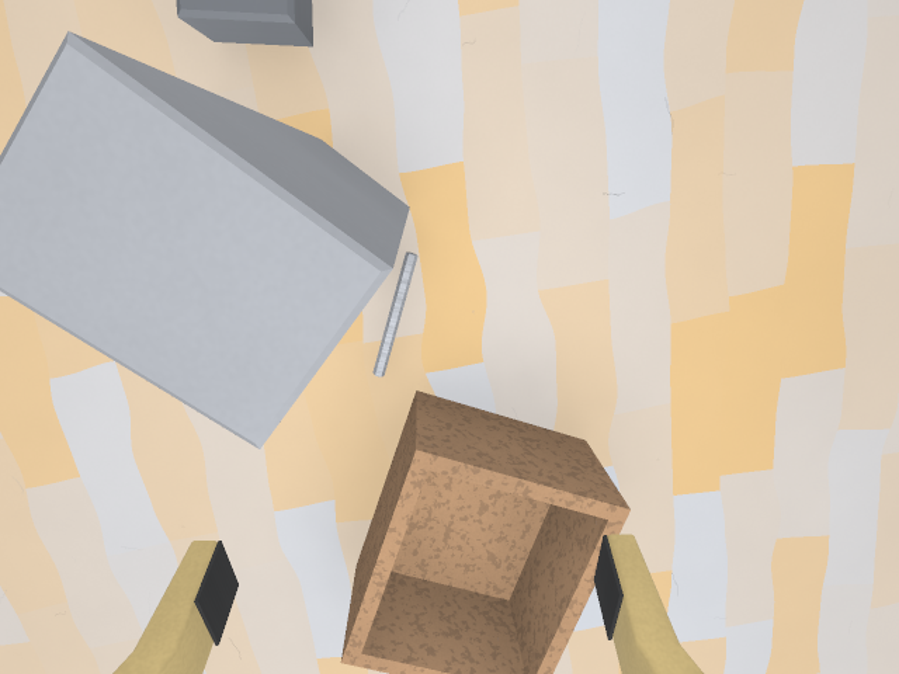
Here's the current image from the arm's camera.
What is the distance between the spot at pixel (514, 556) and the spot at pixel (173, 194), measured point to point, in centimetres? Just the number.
19.0
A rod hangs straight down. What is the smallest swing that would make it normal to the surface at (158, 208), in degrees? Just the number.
0
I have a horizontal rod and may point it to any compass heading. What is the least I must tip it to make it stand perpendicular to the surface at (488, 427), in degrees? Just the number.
0
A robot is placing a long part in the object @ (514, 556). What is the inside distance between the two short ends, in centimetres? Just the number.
6.4
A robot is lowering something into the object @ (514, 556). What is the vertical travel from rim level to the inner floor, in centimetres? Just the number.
3.9
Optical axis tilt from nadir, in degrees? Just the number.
16
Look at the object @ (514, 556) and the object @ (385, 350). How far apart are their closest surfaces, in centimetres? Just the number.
1.2
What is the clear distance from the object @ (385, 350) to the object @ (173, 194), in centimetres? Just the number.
0.7
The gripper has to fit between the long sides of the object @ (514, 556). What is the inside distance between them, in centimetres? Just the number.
5.4
